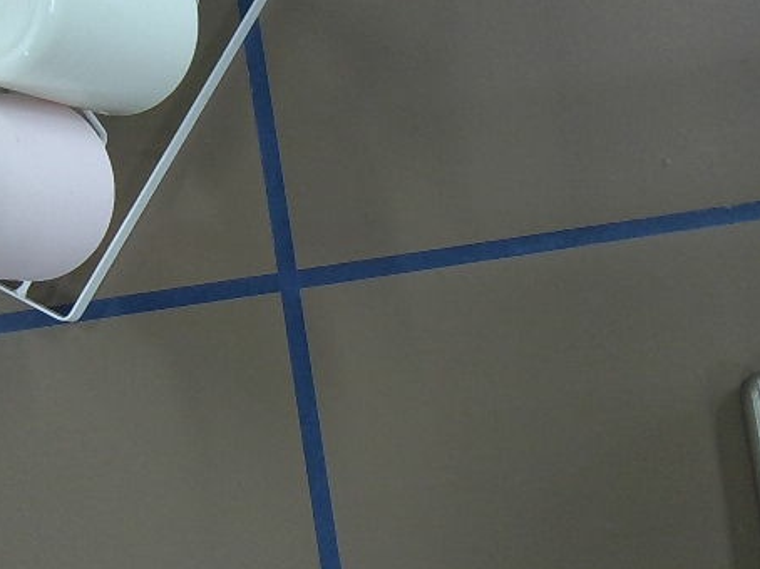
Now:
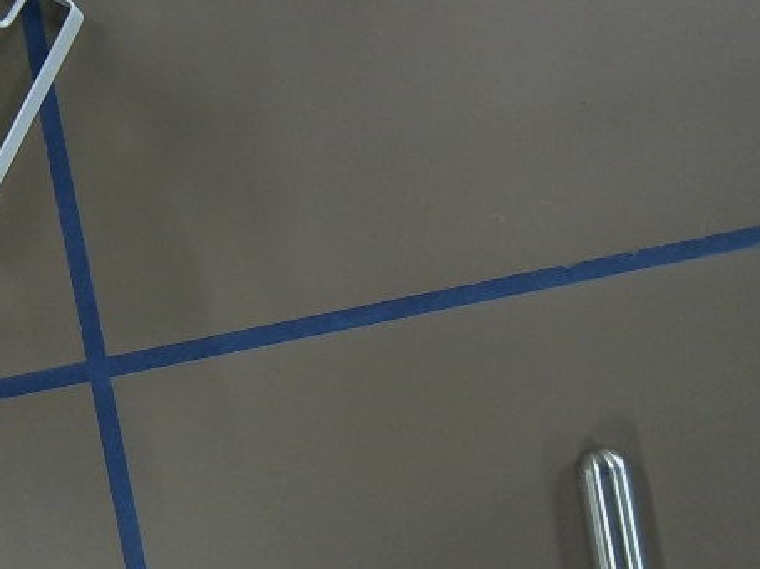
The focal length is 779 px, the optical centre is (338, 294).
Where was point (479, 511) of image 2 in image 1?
[644, 431]
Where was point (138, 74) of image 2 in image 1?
[337, 13]
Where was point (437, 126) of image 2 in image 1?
[611, 73]
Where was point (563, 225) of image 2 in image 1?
[725, 168]
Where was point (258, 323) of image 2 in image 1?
[440, 245]
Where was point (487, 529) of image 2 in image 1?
[652, 449]
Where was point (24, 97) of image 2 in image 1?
[236, 25]
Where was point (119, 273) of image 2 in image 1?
[312, 192]
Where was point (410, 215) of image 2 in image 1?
[585, 152]
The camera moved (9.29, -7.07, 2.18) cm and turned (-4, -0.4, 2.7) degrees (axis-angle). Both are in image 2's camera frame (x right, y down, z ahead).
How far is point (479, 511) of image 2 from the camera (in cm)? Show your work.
Match in image 1: (644, 431)
Lens distortion: small
With the camera's turn undone = (644, 431) rotated by (4, 0.4, -2.7) degrees = (652, 361)
Parallax in x = 652 - 479 = 173 px
Pixels from centre = 652 - 338 = 314 px
Depth = (focal length * move right - pixels from centre * move ahead) / parallax = (779 * 9.29 - 314 * 2.18) / 173 = (7236.91 - 684.52) / 173 = 6552.39 / 173 = 37.9 cm
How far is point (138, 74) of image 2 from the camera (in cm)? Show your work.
Match in image 1: (337, 13)
Lens distortion: small
With the camera's turn undone = (337, 13) rotated by (4, 0.4, -2.7) degrees = (328, -50)
Parallax in x = 328 - 138 = 190 px
Pixels from centre = 328 - 338 = -10 px
Depth = (focal length * move right - pixels from centre * move ahead) / parallax = (779 * 9.29 - (-10) * 2.18) / 190 = (7236.91 - (-21.8)) / 190 = 7258.71 / 190 = 38.2 cm
